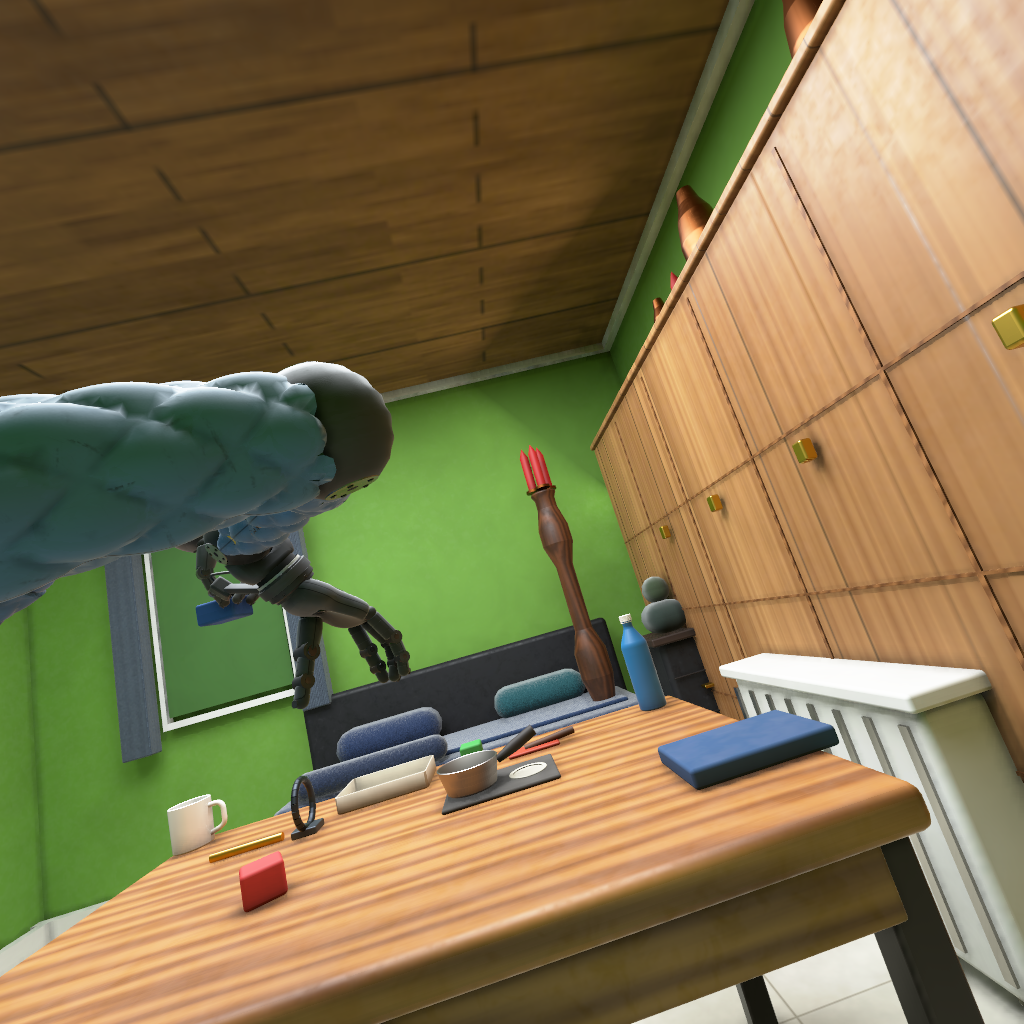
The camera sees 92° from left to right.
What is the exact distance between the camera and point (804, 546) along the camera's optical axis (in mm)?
1455

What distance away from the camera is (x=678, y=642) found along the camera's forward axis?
95.92 inches

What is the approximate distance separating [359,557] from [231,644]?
0.967 m

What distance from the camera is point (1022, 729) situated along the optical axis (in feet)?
3.160

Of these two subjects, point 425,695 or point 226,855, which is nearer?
point 226,855

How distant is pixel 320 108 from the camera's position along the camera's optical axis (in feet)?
5.751

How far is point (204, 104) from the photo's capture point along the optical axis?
1647 mm

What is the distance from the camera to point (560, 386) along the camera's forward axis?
383.2 centimetres

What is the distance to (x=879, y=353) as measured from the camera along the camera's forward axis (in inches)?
41.65

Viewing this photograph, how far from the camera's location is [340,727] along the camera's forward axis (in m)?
3.076

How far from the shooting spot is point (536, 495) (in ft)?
9.546

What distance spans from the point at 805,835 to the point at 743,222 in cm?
144.7

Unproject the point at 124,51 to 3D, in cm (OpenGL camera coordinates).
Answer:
(-114.5, 136.1, -146.5)

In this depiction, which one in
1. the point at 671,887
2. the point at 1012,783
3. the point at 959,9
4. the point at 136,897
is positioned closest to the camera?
the point at 671,887

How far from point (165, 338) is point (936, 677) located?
3367mm

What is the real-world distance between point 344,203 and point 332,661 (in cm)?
264.1

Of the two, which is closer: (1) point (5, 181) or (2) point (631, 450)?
(1) point (5, 181)

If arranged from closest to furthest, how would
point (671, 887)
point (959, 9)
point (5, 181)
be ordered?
point (671, 887)
point (959, 9)
point (5, 181)

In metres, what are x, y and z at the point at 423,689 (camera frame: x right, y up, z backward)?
(-0.562, -1.126, -3.146)

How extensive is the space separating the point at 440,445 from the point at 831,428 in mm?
2796

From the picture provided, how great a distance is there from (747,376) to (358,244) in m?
1.884

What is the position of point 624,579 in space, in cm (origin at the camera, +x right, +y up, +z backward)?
(79.4, -47.6, -349.8)

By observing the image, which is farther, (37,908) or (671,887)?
(37,908)
